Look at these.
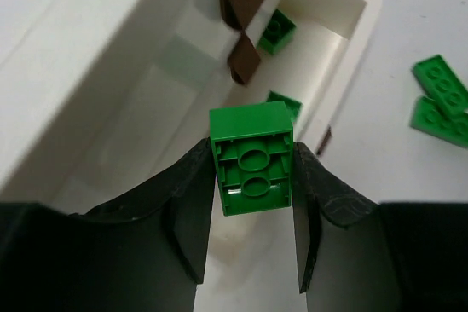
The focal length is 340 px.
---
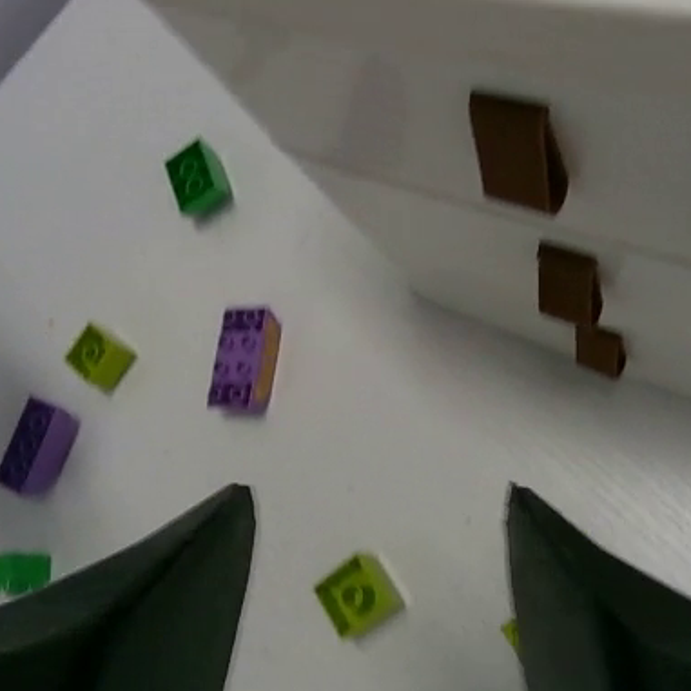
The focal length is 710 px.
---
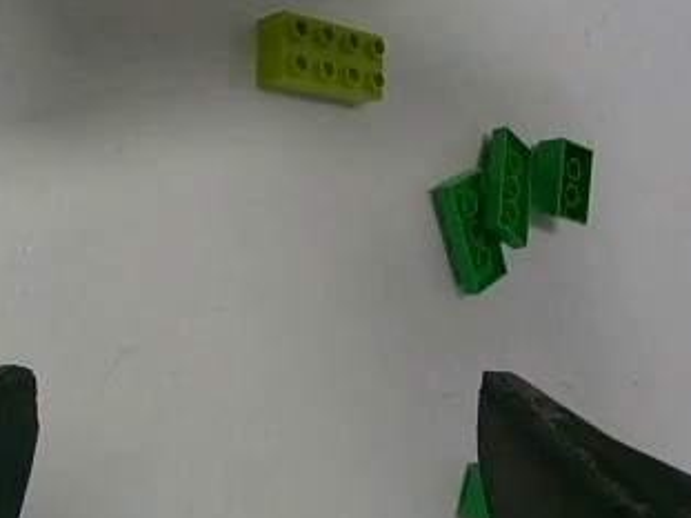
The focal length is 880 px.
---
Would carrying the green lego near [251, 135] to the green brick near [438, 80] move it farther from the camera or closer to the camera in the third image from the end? Farther.
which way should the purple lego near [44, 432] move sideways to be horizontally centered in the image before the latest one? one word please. Right.
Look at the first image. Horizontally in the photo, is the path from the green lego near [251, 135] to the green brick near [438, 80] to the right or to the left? Right.
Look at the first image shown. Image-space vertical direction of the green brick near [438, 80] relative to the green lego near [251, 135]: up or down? Up.
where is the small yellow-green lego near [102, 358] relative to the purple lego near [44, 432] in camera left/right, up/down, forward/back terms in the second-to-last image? Right 3.8 centimetres, up 4.9 centimetres, forward 0.1 centimetres.
